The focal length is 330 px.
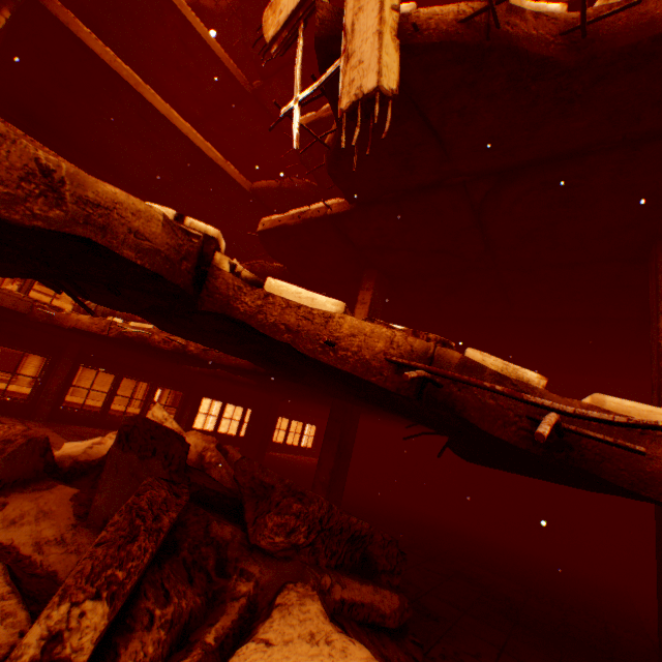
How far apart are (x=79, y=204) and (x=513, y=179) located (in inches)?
197

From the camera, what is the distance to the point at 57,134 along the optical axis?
10.7 meters

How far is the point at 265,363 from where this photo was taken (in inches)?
173

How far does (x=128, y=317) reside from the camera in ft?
23.4

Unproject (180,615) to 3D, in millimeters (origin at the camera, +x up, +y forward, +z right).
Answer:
(-1729, 2008, -913)

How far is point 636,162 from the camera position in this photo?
389 cm

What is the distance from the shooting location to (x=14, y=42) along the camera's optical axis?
7.82m

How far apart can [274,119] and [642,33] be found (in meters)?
11.5

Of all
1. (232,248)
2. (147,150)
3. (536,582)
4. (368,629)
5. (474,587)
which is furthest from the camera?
(232,248)

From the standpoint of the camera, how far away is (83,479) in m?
3.15

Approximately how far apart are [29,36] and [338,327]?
11197 millimetres

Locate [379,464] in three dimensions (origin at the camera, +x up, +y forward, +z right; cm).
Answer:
(-563, 1391, 202)

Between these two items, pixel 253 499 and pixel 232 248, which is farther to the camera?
pixel 232 248

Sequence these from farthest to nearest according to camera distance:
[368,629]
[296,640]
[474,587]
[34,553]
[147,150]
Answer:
[147,150]
[474,587]
[368,629]
[34,553]
[296,640]

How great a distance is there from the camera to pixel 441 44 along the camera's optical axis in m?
2.65

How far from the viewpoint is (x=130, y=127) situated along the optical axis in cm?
955

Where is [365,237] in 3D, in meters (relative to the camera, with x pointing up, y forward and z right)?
(1.85, 6.56, 0.69)

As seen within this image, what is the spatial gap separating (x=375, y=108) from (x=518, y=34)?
162 centimetres

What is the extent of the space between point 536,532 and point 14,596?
41.7 ft

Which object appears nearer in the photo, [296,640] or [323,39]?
[296,640]

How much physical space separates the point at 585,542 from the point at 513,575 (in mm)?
4606

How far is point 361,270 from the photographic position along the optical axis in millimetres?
8023
